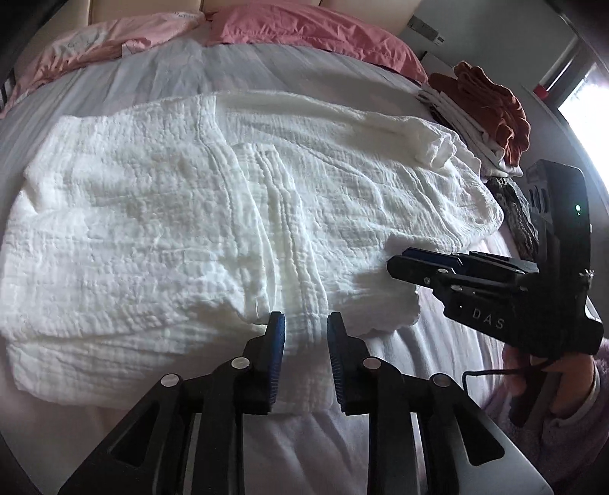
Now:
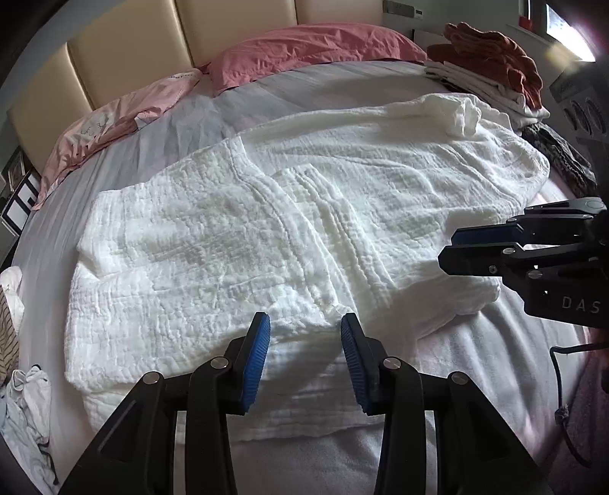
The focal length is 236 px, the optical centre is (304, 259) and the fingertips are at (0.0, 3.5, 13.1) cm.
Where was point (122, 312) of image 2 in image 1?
[53, 255]
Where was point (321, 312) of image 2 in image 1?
[246, 297]
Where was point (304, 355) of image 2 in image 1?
[221, 337]
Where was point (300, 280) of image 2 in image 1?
[233, 260]
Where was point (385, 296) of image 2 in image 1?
[311, 296]
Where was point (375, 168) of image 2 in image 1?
[334, 169]
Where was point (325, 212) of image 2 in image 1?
[273, 199]
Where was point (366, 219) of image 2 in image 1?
[310, 216]
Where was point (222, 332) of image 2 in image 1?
[144, 297]
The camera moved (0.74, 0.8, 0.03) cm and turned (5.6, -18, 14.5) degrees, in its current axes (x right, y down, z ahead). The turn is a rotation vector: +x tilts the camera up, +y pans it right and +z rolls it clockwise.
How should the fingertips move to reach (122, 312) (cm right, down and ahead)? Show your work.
Match in image 1: (53, 255)
Lens distortion: too large to triangulate
Depth by eye ~ 13.7 cm
Right of the camera ~ -14.0 cm
Down from the camera ~ 4.0 cm
From the fingertips = (right, down, depth) - fingertips = (-14.0, 4.0, 13.7) - (0.0, 3.5, 13.1) = (-14.0, 0.5, 0.6) cm
Between the fingers? no
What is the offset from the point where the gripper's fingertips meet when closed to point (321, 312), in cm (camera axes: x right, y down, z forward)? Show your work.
Match in image 1: (246, 297)
Lens distortion: too large to triangulate
Depth by eye ~ 13.6 cm
Right of the camera = (x - centre x) * depth / focal length = (321 - 304) * 13.6 / 236 = 1.0 cm
Down from the camera = (y - centre y) * depth / focal length = (312 - 259) * 13.6 / 236 = 3.1 cm
From the fingertips = (right, down, depth) - fingertips = (1.0, 3.1, 13.6) - (0.0, 3.5, 13.1) = (1.0, -0.4, 0.5) cm
Between the fingers? maybe
